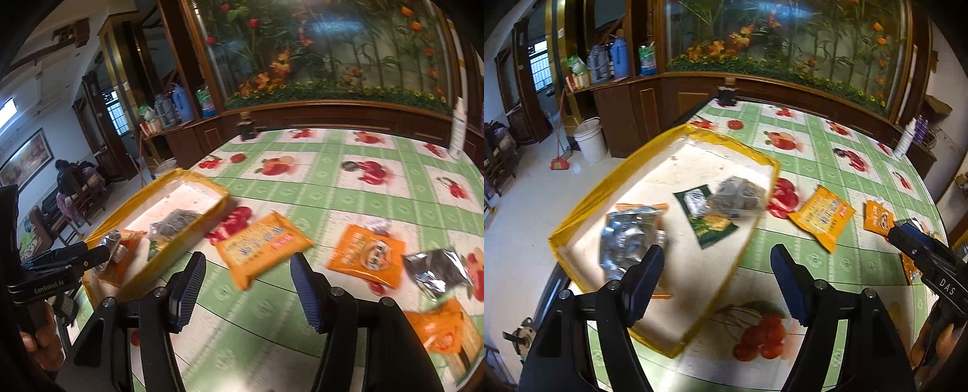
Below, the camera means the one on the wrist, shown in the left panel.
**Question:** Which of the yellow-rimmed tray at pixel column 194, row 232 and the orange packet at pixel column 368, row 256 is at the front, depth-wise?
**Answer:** the orange packet

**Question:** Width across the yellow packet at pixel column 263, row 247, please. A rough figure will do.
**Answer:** 96 mm

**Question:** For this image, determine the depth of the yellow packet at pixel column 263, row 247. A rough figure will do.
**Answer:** 211 mm

